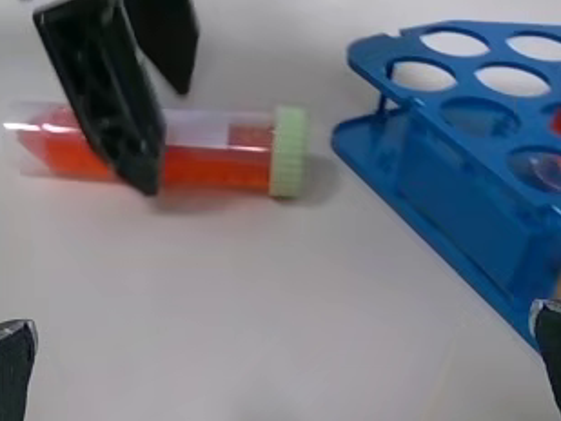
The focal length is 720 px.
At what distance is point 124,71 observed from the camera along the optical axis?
9.21 inches

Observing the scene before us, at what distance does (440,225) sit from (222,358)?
101 millimetres

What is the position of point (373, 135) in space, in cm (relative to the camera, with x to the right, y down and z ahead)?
(3.9, -3.2, 32.1)

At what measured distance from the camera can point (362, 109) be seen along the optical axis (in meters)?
0.343

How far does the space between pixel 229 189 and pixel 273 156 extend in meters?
0.025

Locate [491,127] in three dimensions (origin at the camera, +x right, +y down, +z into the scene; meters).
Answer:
(0.074, -0.028, 0.266)

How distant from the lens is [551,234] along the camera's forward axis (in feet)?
0.758

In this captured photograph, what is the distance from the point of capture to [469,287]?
0.258 metres

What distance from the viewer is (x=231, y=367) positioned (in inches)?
8.37

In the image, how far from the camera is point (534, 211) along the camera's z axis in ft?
0.748

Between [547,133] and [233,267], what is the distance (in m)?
0.117

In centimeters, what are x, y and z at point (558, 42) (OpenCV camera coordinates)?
(12.1, -7.2, 33.5)

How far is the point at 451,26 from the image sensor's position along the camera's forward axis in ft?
1.060

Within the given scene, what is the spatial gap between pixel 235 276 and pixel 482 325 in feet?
0.276

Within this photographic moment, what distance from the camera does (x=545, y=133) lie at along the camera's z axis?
0.260 metres

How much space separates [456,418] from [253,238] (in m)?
0.097

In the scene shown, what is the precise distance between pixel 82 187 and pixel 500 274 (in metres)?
0.156

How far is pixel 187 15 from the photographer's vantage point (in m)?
0.288
